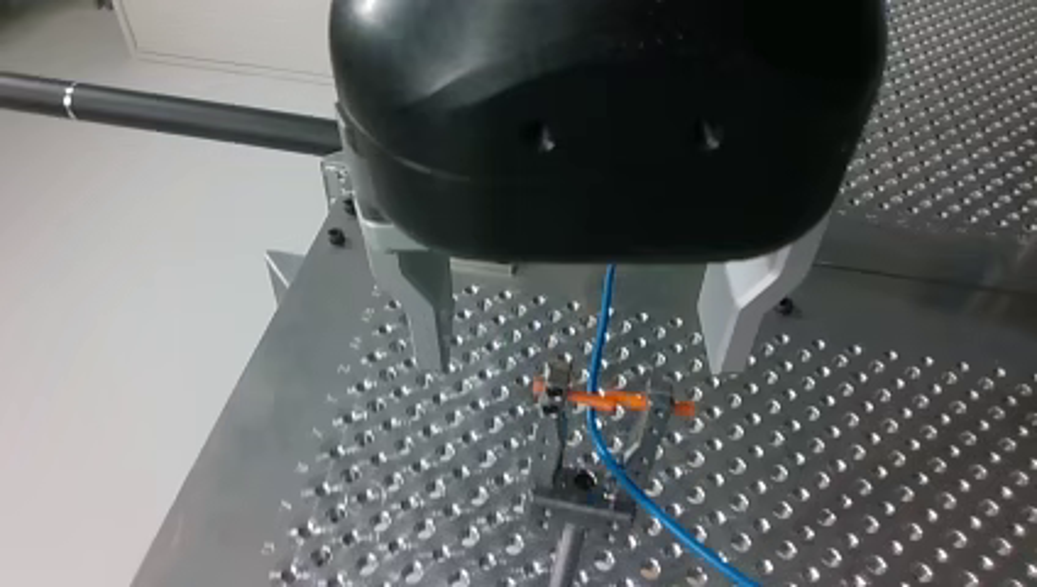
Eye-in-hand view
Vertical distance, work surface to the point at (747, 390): 0.000 meters.
